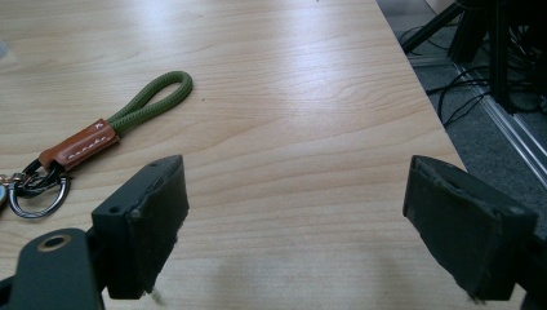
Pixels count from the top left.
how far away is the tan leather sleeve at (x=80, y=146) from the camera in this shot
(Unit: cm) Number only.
16

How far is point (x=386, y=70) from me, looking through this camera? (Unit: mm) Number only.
193

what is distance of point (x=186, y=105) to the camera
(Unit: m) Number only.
0.19

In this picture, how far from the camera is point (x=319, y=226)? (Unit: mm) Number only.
125

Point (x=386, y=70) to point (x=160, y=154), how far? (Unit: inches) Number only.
6

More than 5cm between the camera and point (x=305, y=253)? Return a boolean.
True

